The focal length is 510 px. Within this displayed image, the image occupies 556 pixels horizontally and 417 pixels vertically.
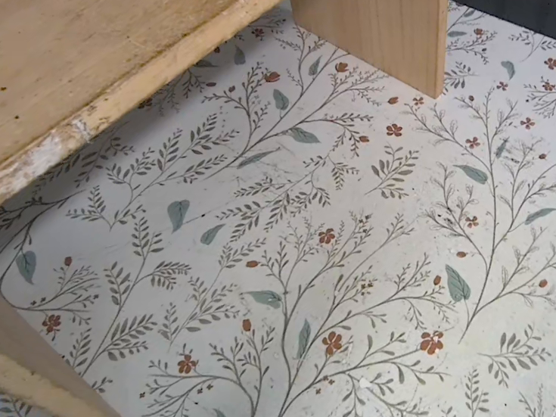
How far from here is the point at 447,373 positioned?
36.0cm

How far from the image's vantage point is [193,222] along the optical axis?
1.594 ft

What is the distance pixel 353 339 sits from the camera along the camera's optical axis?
39.2 centimetres

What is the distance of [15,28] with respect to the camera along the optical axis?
11.72 inches

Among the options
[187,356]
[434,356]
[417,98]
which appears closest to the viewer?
[434,356]

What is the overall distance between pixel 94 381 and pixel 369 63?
14.48 inches

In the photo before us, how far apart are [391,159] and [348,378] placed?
0.645ft

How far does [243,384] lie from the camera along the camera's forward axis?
39.6 centimetres

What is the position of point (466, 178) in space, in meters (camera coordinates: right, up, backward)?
(0.174, 0.026, -0.447)

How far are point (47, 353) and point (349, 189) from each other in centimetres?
24.4

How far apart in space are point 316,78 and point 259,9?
272 millimetres

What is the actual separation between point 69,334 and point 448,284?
0.952 feet

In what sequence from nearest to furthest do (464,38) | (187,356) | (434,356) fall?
1. (434,356)
2. (187,356)
3. (464,38)

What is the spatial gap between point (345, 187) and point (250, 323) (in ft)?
0.455

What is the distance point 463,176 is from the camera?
1.469ft

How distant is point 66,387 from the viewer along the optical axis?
349mm

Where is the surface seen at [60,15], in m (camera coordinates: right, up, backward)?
(-0.101, 0.090, -0.299)

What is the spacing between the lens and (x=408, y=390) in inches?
14.20

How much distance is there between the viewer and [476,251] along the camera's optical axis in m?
0.405

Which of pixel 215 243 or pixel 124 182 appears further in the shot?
pixel 124 182

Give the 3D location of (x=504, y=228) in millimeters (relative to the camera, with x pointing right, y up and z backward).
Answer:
(195, -17, -410)

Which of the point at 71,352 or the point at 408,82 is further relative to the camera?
the point at 408,82

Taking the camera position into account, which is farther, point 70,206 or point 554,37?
point 554,37
